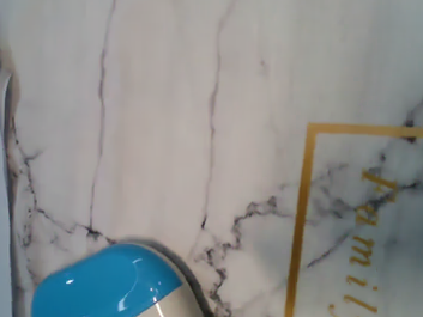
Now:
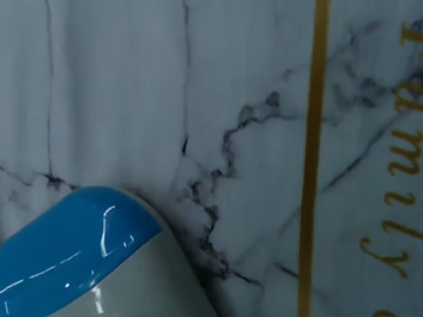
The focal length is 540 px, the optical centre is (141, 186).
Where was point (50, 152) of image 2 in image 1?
[92, 210]
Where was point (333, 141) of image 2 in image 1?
[313, 236]
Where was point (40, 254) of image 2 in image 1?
[81, 292]
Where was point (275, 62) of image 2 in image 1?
[276, 177]
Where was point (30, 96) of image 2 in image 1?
[80, 166]
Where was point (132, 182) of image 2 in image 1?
[159, 243]
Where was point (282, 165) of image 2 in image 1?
[276, 247]
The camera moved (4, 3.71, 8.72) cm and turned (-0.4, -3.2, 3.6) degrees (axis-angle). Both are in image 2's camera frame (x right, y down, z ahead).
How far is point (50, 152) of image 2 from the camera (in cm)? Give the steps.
Match in image 1: (92, 210)
Lens distortion: small
With the camera's turn undone = (92, 210) rotated by (0.4, 3.2, -3.6) degrees = (124, 208)
Parallax in x = 124 - 50 = 74 px
Pixels from centre = 124 - 141 = -17 px
Depth = (focal length * move right - pixels from centre * move ahead) / parallax = (540 * 4 - (-17) * 8.72) / 74 = (2160 - (-148.24)) / 74 = 2308.24 / 74 = 31.2 cm
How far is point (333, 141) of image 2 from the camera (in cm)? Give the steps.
Match in image 1: (313, 236)
Lens distortion: small
With the camera's turn undone = (313, 236) rotated by (0.4, 3.2, -3.6) degrees = (349, 221)
Parallax in y = 221 - 141 = 80 px
Pixels from centre = 221 - 186 = 35 px
Depth = (focal length * move down - pixels from centre * move ahead) / parallax = (540 * 3.71 - 35 * 8.72) / 80 = (2003.4 - 305.2) / 80 = 1698.2 / 80 = 21.2 cm
